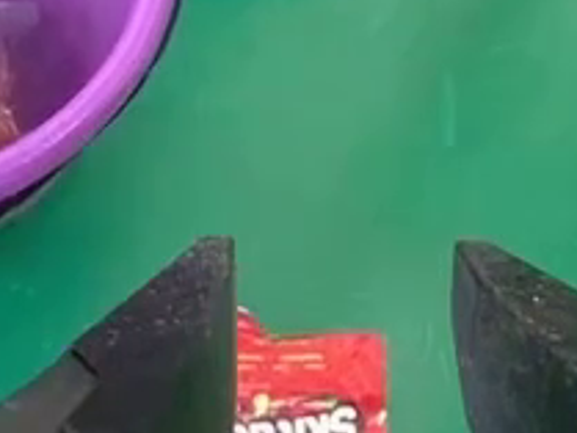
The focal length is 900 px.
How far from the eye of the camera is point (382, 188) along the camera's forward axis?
15.10 inches

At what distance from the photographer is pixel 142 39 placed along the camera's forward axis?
0.235 metres

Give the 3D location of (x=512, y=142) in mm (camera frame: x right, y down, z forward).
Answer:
(100, -34, 402)

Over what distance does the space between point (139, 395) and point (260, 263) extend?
29.5 centimetres

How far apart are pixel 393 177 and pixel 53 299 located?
149 mm

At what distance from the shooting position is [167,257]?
1.171ft

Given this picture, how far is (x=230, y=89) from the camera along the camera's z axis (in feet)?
1.254

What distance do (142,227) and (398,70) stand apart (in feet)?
0.445

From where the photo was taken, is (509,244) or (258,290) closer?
(258,290)

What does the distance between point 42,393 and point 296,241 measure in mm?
301

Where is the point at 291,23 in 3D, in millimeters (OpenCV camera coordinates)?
(1, -87, 398)

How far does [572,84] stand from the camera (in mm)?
417

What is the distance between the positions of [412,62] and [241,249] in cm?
11.9

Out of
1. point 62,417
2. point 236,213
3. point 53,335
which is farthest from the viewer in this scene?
point 236,213

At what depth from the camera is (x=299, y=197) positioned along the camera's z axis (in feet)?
1.230

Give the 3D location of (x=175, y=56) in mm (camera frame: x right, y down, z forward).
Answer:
(-49, -70, 382)

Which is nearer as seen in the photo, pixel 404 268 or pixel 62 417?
pixel 62 417

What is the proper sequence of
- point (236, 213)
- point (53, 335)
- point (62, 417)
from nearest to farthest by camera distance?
point (62, 417) → point (53, 335) → point (236, 213)

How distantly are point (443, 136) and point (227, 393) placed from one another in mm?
311

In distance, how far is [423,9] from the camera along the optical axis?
1.355ft

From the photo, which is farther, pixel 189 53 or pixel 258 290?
pixel 189 53

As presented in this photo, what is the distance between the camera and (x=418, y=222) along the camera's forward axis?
382 millimetres

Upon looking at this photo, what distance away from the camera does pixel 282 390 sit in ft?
1.109
